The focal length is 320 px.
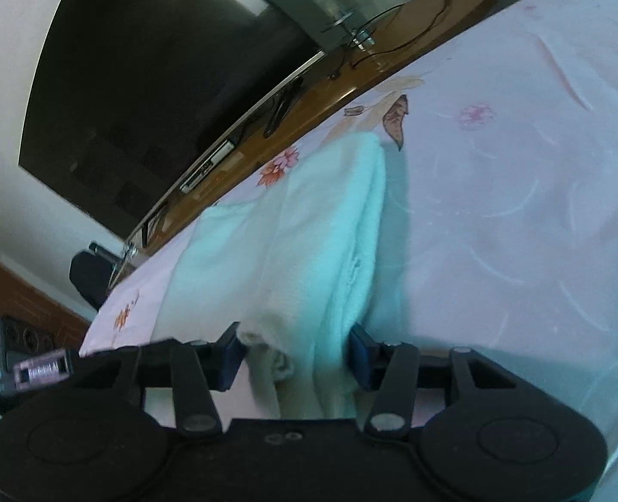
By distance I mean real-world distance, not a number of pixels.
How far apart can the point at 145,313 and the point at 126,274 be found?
1058mm

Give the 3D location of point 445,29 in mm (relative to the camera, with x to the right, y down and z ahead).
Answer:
(241, -386, 423)

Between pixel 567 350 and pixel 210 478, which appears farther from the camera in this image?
pixel 567 350

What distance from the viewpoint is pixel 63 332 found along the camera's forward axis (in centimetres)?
246.8

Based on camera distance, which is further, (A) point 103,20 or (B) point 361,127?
(A) point 103,20

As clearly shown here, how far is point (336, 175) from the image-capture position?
0.16m

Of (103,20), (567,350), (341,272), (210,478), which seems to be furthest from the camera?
(103,20)

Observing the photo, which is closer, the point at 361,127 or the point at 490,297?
the point at 490,297

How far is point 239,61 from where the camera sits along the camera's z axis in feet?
2.11

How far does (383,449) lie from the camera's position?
50 mm

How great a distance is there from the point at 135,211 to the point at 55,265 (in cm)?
180.7

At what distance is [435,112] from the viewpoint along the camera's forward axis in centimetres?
19.5

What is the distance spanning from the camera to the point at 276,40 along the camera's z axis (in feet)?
1.96

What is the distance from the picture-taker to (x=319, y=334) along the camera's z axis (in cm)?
11.8

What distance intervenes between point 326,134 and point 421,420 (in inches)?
10.40

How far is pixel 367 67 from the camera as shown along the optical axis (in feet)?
1.80

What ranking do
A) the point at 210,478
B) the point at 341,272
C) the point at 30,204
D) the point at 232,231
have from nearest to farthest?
the point at 210,478, the point at 341,272, the point at 232,231, the point at 30,204

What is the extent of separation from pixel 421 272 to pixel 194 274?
5.83 inches

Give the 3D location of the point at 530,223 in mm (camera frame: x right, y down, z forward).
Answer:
(93, -12, 111)

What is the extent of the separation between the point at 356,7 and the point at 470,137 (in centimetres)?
72.1

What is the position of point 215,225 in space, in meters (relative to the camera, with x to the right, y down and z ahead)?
(-0.072, -0.020, 0.240)

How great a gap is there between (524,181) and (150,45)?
2.719ft

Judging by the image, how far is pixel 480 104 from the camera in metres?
0.17
